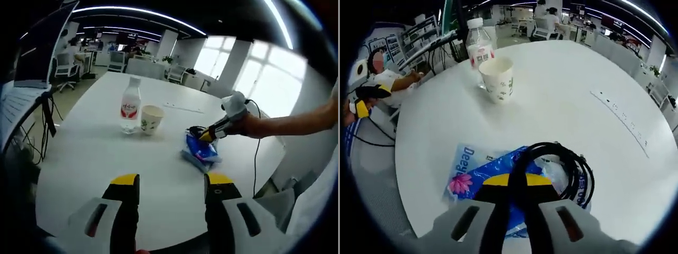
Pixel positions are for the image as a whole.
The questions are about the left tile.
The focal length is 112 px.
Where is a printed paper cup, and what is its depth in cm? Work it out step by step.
Location: (151, 119)
Edge pixels: (147, 134), (154, 105)
Span in the image = √((154 − 147)² + (134 − 105)²) = 30 px
Real span ≈ 9.5 cm
Distance from the camera = focal length × real span / span in the image = 112 × 9.5 / 30 = 35.5 cm
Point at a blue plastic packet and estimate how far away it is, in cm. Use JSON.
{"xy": [199, 151], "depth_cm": 34.3}
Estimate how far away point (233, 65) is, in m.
2.51
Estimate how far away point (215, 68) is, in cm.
326.5
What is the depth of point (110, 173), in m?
0.21
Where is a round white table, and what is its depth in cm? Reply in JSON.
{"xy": [89, 153], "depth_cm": 22.4}
